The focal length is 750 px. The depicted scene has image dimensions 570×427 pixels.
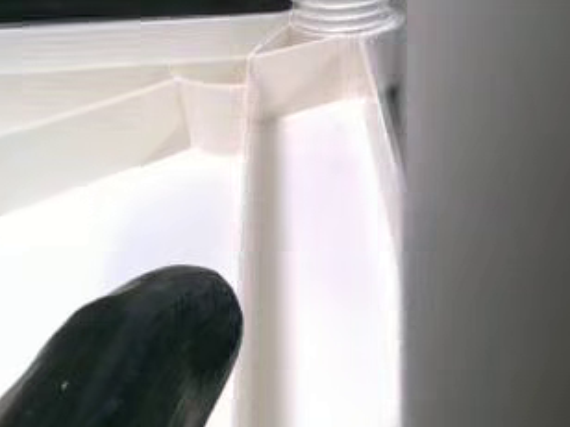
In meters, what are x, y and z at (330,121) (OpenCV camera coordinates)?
(0.021, -0.042, 0.337)

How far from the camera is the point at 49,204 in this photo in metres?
0.309

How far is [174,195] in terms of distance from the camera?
30.3 centimetres

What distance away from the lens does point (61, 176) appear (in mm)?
314

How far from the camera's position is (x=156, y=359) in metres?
0.078

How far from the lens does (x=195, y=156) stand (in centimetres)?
32.2

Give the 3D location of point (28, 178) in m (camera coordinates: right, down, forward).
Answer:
(-0.100, -0.014, 0.312)

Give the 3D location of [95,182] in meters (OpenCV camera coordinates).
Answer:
(-0.076, -0.013, 0.315)

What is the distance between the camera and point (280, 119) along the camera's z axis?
33.9 centimetres

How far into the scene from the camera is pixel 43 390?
0.234ft

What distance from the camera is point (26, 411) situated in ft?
0.227

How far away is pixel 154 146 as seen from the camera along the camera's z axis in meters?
0.321

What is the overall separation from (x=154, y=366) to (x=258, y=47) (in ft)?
0.896
